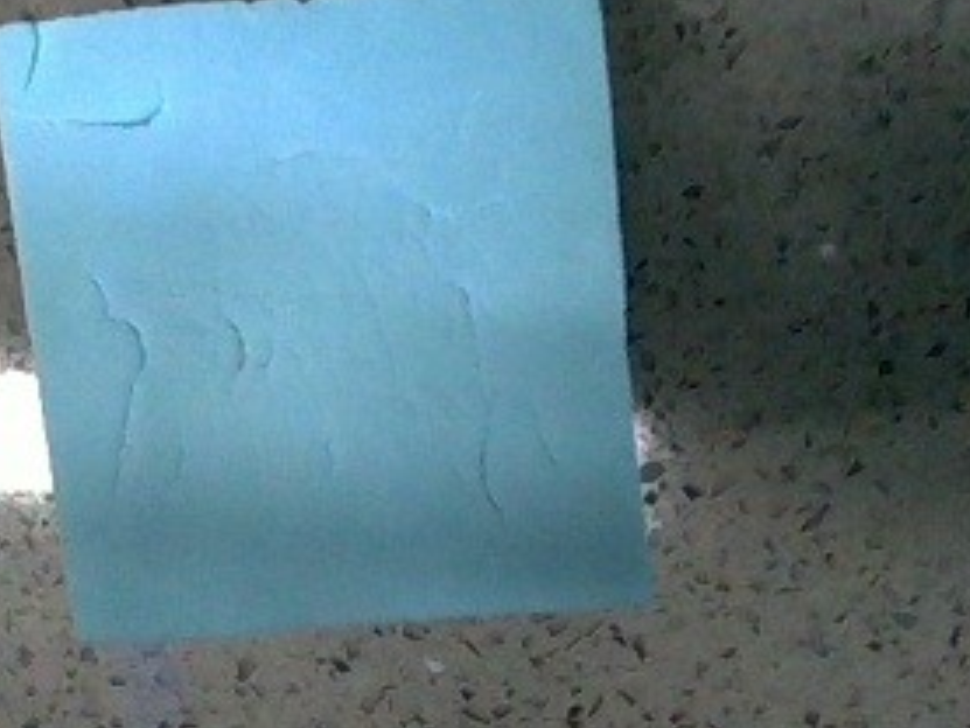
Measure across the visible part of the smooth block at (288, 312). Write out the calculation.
Actual size ≈ 5.5 cm
Endpoints: (34, 336), (620, 281)
Size in pixels = √((620 - 34)² + (336 - 281)²) = 589 px
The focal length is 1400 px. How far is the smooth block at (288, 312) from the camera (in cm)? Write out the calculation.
Depth = focal length × actual size / size in pixels = 1400 × 5.5 / 589 = 13.1 cm
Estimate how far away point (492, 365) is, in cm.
12.9
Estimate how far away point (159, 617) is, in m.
0.132
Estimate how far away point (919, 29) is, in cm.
17.8
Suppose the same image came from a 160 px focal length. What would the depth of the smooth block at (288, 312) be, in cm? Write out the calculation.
Depth = focal length × actual size / size in pixels = 160 × 5.5 / 589 = 1.5 cm
